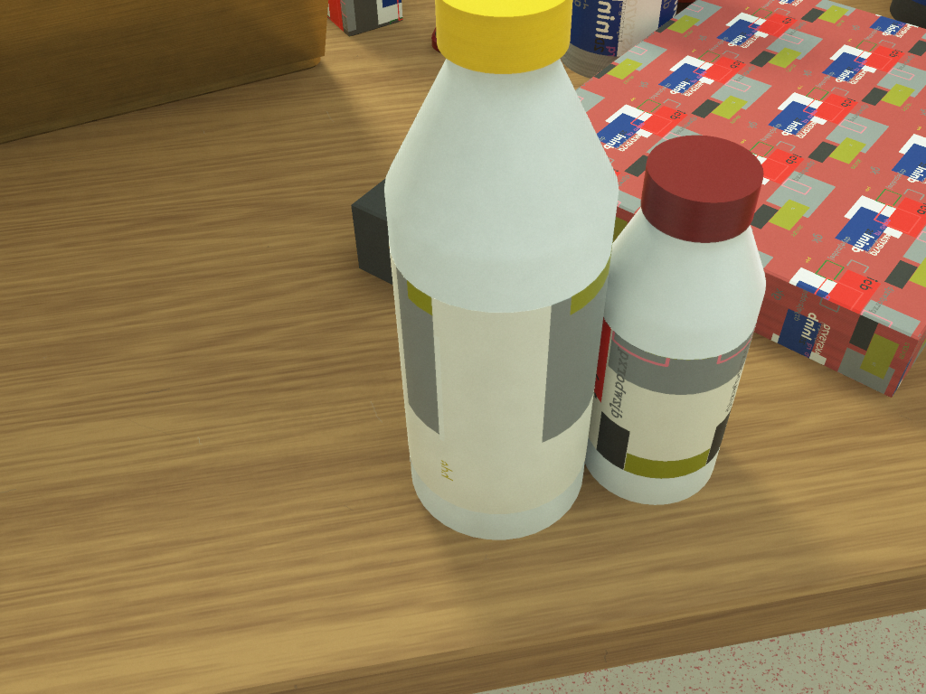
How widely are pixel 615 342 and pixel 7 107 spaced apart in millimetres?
335

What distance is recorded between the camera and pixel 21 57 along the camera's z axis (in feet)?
1.381

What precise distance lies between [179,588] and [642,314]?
0.549 feet

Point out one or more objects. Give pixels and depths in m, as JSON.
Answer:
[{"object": "bottle", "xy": [676, 322], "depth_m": 0.255}]

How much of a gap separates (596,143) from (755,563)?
15.1 cm

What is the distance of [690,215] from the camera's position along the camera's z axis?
23.8 cm

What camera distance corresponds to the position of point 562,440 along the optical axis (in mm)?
279

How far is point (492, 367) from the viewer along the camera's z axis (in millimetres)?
246

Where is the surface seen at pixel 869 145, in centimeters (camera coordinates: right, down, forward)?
(17.4, -8.7, 40.2)

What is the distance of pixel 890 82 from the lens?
43.7 centimetres

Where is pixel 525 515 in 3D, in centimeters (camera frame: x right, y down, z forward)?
(2.0, 5.4, 29.8)

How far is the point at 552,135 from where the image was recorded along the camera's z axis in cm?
21.3

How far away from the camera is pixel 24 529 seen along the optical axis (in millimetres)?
312

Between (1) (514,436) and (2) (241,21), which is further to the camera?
(2) (241,21)

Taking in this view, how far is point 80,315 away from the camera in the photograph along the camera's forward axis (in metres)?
0.383

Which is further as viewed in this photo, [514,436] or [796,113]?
[796,113]

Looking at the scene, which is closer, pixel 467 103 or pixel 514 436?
pixel 467 103

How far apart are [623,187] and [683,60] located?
109 millimetres
